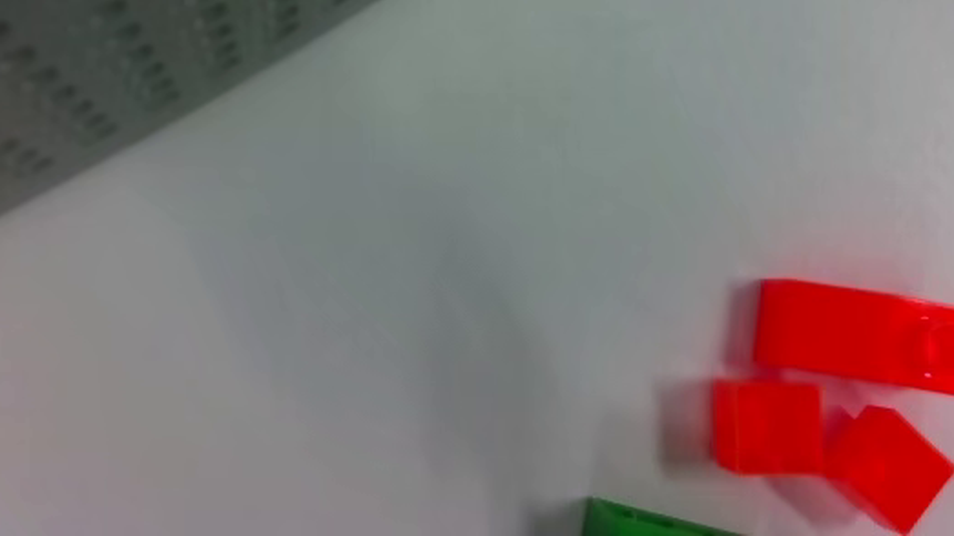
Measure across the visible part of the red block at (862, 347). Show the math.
Real size ≈ 1.5 cm
Edge pixels: (858, 379), (871, 290)
Size in the image = √((871 − 858)² + (379 − 290)²) = 90 px
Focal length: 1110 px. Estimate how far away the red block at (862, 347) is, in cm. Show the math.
Depth = focal length × real size / size in the image = 1110 × 1.5 / 90 = 18.5 cm
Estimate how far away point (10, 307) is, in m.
0.20
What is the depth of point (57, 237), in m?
0.20
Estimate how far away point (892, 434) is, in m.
0.20
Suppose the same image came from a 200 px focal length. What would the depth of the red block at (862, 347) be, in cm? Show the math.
Depth = focal length × real size / size in the image = 200 × 1.5 / 90 = 3.3 cm
